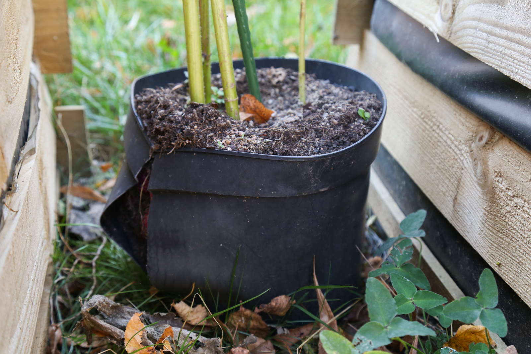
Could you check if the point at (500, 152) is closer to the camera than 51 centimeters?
nope
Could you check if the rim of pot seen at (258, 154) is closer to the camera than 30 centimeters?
nope
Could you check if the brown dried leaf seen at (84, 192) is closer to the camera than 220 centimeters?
yep
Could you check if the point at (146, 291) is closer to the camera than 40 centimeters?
nope
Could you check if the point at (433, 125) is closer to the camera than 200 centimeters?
yep
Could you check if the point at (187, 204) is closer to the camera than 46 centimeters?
nope
